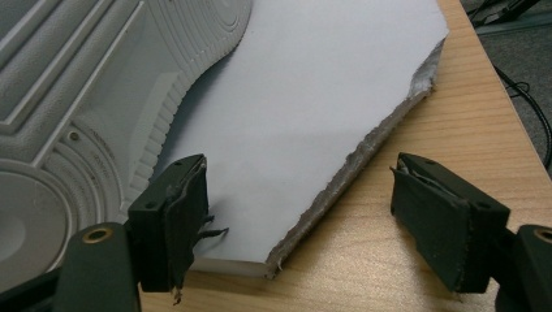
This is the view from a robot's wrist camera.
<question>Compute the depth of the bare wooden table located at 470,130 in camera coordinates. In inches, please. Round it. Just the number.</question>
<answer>5</answer>
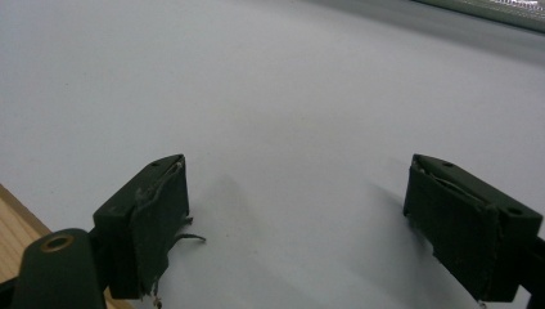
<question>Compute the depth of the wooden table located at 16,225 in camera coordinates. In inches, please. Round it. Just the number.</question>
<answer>4</answer>
